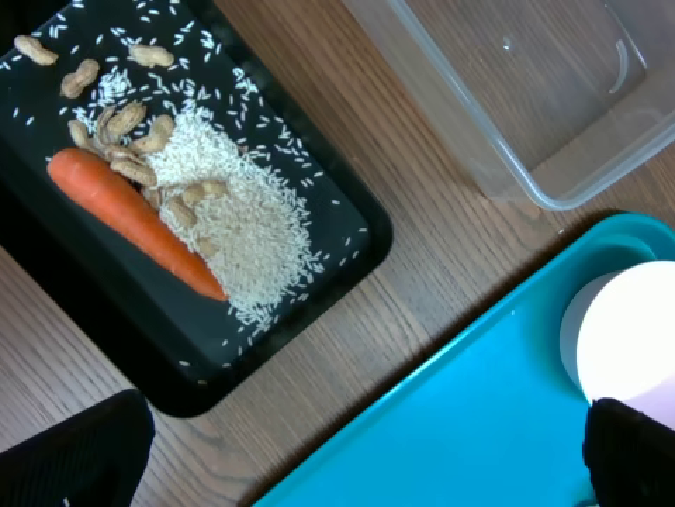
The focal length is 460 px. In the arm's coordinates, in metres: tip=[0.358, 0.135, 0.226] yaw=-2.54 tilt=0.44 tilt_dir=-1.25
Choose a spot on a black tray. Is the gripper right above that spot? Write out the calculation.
Black tray: pixel (138, 311)
Going straight down, the gripper lands at: (326, 291)
Gap right in the picture ≈ -0.128 m
Gap up in the picture ≈ -0.014 m
Picture right, in the arm's axes = (cos(yaw), sin(yaw)) = (cos(-2.54), sin(-2.54)) = (-0.824, -0.566)
Picture up, in the arm's axes = (-sin(yaw), cos(yaw)) = (0.566, -0.824)
Move = gap right × picture right + gap up × picture up = -0.128 × (-0.824, -0.566) + (-0.014) × (0.566, -0.824) = (0.098, 0.084) m
New position = tip + move = (0.358, 0.135) + (0.098, 0.084) = (0.456, 0.219) m
Distance to move = √(0.098² + 0.084²) = 0.129 m
Lined up (within 0.02 m)? 0.129 ≥ 0.02, so no
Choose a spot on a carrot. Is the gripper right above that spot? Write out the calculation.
Carrot: pixel (94, 188)
Going straight down, the gripper lands at: (326, 291)
Gap right in the picture ≈ -0.143 m
Gap up in the picture ≈ 0.067 m
Picture right, in the arm's axes = (cos(yaw), sin(yaw)) = (cos(-2.54), sin(-2.54)) = (-0.824, -0.566)
Picture up, in the arm's axes = (-sin(yaw), cos(yaw)) = (0.566, -0.824)
Move = gap right × picture right + gap up × picture up = -0.143 × (-0.824, -0.566) + 0.067 × (0.566, -0.824) = (0.156, 0.026) m
New position = tip + move = (0.358, 0.135) + (0.156, 0.026) = (0.514, 0.161) m
Distance to move = √(0.156² + 0.026²) = 0.158 m
Lined up (within 0.02 m)? 0.158 ≥ 0.02, so no
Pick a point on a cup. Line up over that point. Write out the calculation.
Cup: pixel (651, 331)
Going straight down, the gripper lands at: (326, 291)
Gap right in the picture ≈ 0.237 m
Gap up in the picture ≈ -0.029 m
Picture right, in the arm's axes = (cos(yaw), sin(yaw)) = (cos(-2.54), sin(-2.54)) = (-0.824, -0.566)
Picture up, in the arm's axes = (-sin(yaw), cos(yaw)) = (0.566, -0.824)
Move = gap right × picture right + gap up × picture up = 0.237 × (-0.824, -0.566) + (-0.029) × (0.566, -0.824) = (-0.212, -0.110) m
New position = tip + move = (0.358, 0.135) + (-0.212, -0.110) = (0.146, 0.025) m
Distance to move = √((-0.212)² + (-0.110)²) = 0.239 m
Lined up before the move (within 0.02 m)? 0.239 ≥ 0.02, so no
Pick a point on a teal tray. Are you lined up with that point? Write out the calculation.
Teal tray: pixel (467, 438)
Going straight down, the gripper lands at: (326, 291)
Gap right in the picture ≈ 0.104 m
Gap up in the picture ≈ -0.110 m
Picture right, in the arm's axes = (cos(yaw), sin(yaw)) = (cos(-2.54), sin(-2.54)) = (-0.824, -0.566)
Picture up, in the arm's axes = (-sin(yaw), cos(yaw)) = (0.566, -0.824)
Move = gap right × picture right + gap up × picture up = 0.104 × (-0.824, -0.566) + (-0.110) × (0.566, -0.824) = (-0.148, 0.032) m
New position = tip + move = (0.358, 0.135) + (-0.148, 0.032) = (0.210, 0.167) m
Distance to move = √((-0.148)² + 0.032²) = 0.151 m
Lined up (within 0.02 m)? 0.151 ≥ 0.02, so no
